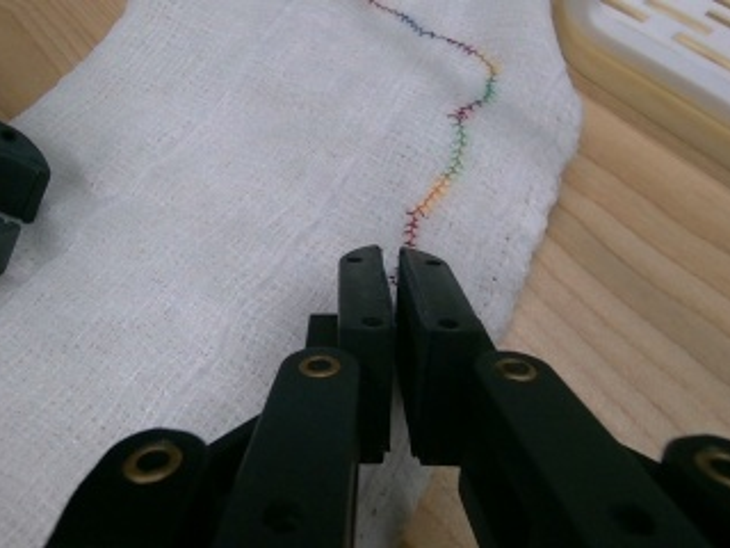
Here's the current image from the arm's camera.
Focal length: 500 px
> Please report the distance between the lens and the cloth at pixel <208, 172>.
(A) 12.4 centimetres (B) 8.3 centimetres
(A)
> Taking 6.2 centimetres as the threshold, is the spot at pixel <249, 371> beyond it from the camera?
(A) No (B) Yes
(B)
> From where this photo was taken, how far away is the spot at pixel <112, 151>?
(A) 7.4 centimetres (B) 12.8 centimetres
(B)
> Which sits closer to the camera, the spot at pixel <728, 238> or the spot at pixel <256, 382>, in this frame?
(A) the spot at pixel <728, 238> (B) the spot at pixel <256, 382>
(B)
> Tell me how far into the scene the spot at pixel <140, 222> sits, measured from the camera.
(A) 19.3 centimetres (B) 11.4 centimetres
(B)
> What is the depth value of the spot at pixel <71, 202>?
(A) 11.7 centimetres (B) 27.8 centimetres (C) 7.6 centimetres (D) 18.0 centimetres
(A)
> What depth would a depth sensor at the camera report for the spot at pixel <197, 236>?
(A) 11.2 centimetres (B) 17.9 centimetres (C) 7.0 centimetres
(A)
